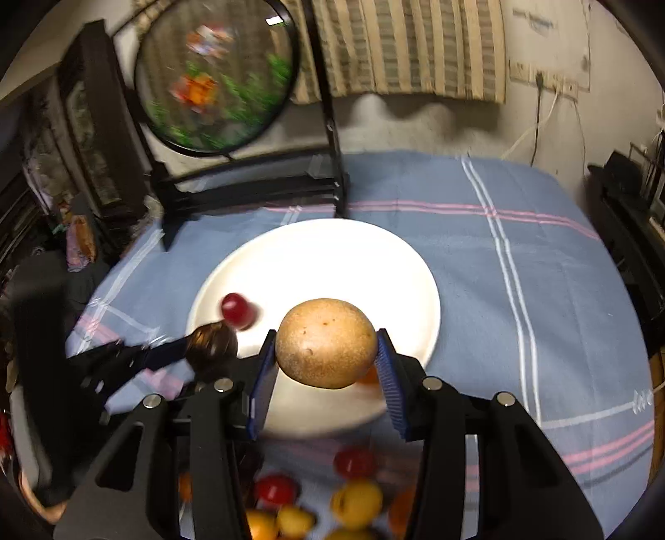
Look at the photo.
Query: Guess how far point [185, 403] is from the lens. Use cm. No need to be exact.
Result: Looks like 7 cm.
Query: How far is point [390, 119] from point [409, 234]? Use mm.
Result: About 730 mm.
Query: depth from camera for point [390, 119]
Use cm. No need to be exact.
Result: Maybe 81 cm.
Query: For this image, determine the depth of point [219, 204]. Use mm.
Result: The depth is 424 mm.
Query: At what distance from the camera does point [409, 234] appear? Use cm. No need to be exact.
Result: Depth: 31 cm.
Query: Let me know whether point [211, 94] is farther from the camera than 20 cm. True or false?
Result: True.
